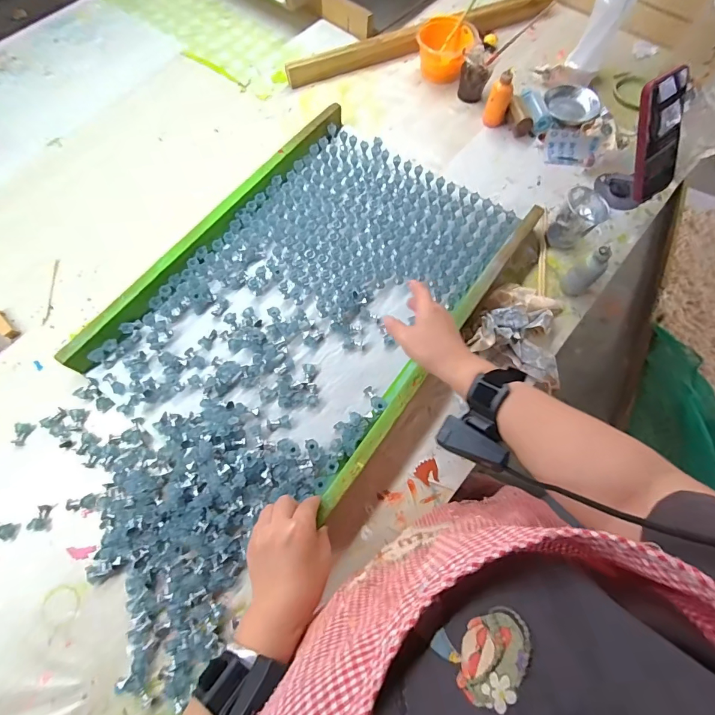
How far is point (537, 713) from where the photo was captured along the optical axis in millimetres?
134

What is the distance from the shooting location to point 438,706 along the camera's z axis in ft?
0.50

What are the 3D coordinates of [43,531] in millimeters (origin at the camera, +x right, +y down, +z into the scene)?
(-375, 208, 479)

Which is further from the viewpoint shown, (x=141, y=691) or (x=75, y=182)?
(x=75, y=182)

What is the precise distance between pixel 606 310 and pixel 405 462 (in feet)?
5.10

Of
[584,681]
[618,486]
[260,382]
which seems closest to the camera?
[584,681]

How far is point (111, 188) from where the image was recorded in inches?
26.77

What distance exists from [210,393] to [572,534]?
1.520ft

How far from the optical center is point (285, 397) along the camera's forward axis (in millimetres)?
530

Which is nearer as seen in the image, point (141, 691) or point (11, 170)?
point (141, 691)

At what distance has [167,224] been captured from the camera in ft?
2.19

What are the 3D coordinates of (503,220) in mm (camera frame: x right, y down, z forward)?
(237, -223, 651)

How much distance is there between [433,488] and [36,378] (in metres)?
0.56

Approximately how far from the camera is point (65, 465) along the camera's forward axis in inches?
19.59

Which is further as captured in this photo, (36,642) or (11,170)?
(11,170)

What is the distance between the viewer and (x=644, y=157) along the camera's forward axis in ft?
2.03

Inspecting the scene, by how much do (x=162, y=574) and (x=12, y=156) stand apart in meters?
0.75

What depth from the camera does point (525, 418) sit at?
37.9 cm

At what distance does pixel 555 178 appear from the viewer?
713mm

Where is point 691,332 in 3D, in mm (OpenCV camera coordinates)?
(1291, -98, 1548)

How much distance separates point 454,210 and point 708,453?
47.40 inches

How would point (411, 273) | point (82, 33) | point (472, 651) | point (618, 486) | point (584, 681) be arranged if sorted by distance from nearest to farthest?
point (584, 681)
point (472, 651)
point (618, 486)
point (411, 273)
point (82, 33)

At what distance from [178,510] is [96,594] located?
120 mm
